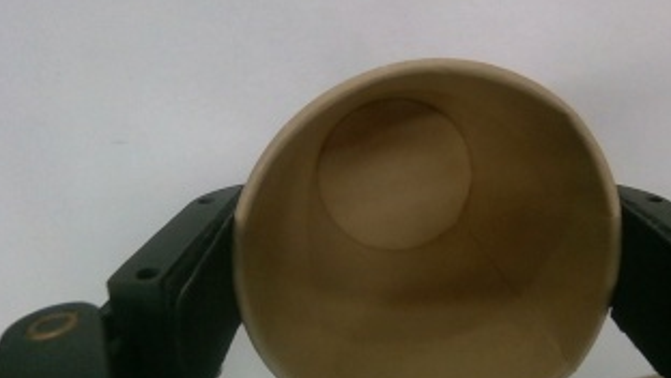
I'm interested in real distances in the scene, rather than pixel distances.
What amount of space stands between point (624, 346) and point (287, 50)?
238mm

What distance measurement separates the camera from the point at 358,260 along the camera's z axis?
0.478 ft

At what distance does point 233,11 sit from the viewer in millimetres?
204

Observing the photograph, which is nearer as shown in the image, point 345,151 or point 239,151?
point 345,151

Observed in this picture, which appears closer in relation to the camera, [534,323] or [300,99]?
[534,323]

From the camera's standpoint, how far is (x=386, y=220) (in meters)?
0.159

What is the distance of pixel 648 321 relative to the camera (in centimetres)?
7.6

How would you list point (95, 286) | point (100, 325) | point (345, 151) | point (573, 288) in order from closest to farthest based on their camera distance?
point (100, 325), point (573, 288), point (345, 151), point (95, 286)

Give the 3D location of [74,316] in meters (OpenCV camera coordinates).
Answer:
(-0.035, 0.017, 0.066)

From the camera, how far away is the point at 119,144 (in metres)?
0.220

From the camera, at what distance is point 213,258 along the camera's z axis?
0.253 feet

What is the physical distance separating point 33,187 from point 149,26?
92 mm

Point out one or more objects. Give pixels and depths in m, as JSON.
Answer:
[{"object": "brown paper cup", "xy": [424, 248], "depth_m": 0.157}]

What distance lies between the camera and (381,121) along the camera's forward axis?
0.486ft

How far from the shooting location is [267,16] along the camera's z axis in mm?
204

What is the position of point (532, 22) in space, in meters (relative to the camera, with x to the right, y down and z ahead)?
(0.089, -0.075, 0.202)

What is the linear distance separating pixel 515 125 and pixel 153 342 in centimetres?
7.6

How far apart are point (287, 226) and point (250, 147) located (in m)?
0.114
